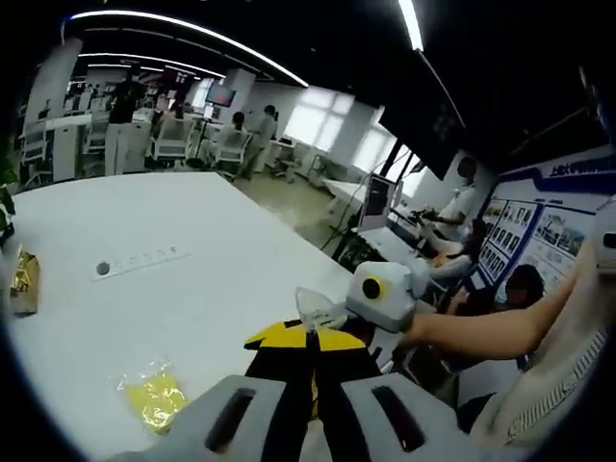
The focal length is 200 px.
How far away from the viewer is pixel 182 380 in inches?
8.45

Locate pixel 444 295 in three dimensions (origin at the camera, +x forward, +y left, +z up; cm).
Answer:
(138.5, -110.2, -53.1)

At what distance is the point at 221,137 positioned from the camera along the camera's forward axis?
8.419ft

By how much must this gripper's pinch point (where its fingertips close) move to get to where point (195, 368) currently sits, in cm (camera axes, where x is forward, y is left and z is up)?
(12.5, 19.8, -18.5)

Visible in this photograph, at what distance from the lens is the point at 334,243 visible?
2837 millimetres

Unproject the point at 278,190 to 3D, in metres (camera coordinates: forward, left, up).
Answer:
(3.890, 0.655, 0.805)

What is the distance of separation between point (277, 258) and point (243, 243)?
124 millimetres

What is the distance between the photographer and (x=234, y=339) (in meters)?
0.341

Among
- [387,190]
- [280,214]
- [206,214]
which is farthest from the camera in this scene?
[280,214]

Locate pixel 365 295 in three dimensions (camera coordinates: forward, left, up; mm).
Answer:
(207, -57, -69)

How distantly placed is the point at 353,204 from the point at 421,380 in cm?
171.6

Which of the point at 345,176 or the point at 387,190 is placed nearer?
the point at 387,190

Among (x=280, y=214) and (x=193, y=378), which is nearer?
(x=193, y=378)

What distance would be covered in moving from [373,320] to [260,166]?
166.92 inches

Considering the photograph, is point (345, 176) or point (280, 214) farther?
point (345, 176)

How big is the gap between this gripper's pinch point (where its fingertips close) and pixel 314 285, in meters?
0.488

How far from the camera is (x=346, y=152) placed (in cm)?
469.1

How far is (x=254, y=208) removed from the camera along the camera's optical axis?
0.888 m

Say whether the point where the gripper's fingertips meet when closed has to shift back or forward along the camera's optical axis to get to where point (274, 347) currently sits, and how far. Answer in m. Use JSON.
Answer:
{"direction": "back", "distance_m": 0.045}

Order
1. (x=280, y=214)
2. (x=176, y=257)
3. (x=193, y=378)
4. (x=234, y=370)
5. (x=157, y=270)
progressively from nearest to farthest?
(x=193, y=378)
(x=234, y=370)
(x=157, y=270)
(x=176, y=257)
(x=280, y=214)

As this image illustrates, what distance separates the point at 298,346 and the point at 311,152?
5.309 metres

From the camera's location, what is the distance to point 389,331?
7.49 inches

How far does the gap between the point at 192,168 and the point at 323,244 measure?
2.448m

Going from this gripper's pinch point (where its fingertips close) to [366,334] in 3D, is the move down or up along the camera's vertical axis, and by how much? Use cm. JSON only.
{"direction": "down", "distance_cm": 6.9}

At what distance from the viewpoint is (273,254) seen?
65.0cm

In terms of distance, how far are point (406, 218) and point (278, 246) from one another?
3.979ft

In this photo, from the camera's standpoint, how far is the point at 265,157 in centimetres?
394.8
